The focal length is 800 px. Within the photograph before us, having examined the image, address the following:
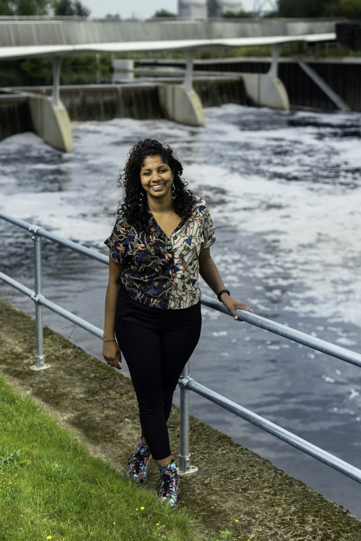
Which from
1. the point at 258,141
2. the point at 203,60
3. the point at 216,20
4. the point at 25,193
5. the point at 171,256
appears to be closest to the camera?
the point at 171,256

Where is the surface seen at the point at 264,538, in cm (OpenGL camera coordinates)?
(35, -112, -333)

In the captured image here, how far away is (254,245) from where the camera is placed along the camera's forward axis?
43.5ft

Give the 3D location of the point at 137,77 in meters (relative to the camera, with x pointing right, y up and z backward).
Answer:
(-3.00, 13.38, -55.79)

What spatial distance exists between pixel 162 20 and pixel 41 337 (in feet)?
100

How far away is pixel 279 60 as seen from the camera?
43.1 m

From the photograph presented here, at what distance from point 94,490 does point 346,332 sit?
19.6ft

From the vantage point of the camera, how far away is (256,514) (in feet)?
11.5

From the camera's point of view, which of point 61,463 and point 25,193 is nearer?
point 61,463

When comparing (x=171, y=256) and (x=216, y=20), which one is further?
(x=216, y=20)

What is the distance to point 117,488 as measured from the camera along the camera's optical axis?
3.54 meters

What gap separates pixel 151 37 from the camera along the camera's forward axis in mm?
32057

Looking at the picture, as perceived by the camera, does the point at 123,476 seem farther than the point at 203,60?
No

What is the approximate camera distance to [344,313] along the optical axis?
31.9 feet

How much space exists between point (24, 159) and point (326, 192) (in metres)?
9.81

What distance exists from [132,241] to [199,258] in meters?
0.35

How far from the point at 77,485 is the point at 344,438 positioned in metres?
3.75

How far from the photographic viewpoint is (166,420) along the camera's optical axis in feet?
11.8

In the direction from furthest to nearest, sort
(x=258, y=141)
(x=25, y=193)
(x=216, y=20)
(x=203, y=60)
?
(x=203, y=60) > (x=216, y=20) > (x=258, y=141) > (x=25, y=193)

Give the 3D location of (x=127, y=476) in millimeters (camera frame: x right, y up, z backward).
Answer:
(-252, -972, -3767)

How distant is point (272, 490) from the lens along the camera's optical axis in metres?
3.74

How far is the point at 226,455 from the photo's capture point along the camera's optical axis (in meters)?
4.09

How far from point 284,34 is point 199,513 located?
3920 cm
